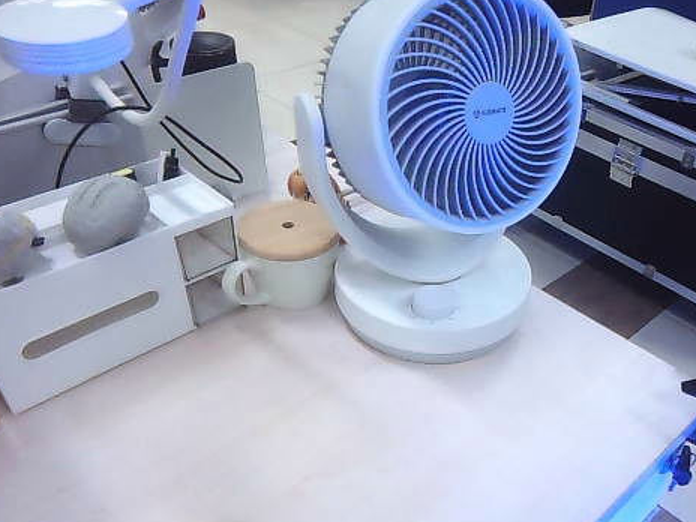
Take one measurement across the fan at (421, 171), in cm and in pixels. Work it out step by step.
Physical size ≈ 23.1 cm
Endpoints: (303, 171), (563, 171)
Apparent size = 563 - 303 = 260 px
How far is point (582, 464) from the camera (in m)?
0.594
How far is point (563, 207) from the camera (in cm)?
206.1
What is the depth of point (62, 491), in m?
0.534
